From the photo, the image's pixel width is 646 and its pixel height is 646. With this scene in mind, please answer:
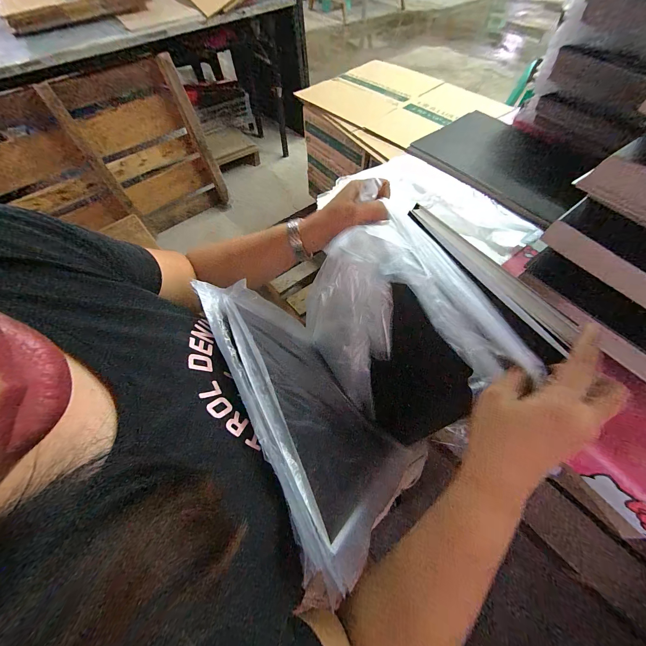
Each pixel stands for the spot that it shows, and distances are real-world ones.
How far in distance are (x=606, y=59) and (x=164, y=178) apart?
1.697m

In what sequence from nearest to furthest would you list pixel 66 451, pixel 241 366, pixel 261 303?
pixel 66 451 < pixel 241 366 < pixel 261 303

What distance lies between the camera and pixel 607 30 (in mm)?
507

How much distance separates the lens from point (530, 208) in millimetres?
528

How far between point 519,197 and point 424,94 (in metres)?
0.848

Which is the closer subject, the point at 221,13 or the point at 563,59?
the point at 563,59

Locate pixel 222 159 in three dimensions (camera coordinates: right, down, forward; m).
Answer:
(-0.658, -1.068, 1.776)

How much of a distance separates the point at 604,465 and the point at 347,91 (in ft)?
4.755

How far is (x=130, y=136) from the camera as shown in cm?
130.9

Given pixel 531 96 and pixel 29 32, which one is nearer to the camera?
pixel 531 96

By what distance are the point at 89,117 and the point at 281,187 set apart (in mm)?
1105

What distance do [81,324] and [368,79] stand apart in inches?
60.26

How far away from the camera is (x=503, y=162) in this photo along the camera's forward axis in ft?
1.953

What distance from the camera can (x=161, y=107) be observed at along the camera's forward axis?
4.306 feet

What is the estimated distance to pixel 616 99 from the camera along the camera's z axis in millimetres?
540

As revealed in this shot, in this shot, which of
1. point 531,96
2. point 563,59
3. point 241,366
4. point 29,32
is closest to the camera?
point 241,366

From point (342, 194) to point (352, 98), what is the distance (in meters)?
1.146

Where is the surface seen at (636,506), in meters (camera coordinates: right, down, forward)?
(0.355, 0.208, 0.307)

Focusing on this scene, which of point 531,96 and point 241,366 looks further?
point 531,96

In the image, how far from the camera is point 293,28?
1.358m

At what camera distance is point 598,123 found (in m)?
0.573

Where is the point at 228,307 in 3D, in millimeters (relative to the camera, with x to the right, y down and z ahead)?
(-103, -17, 296)

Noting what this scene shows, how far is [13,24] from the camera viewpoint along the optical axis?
1042mm
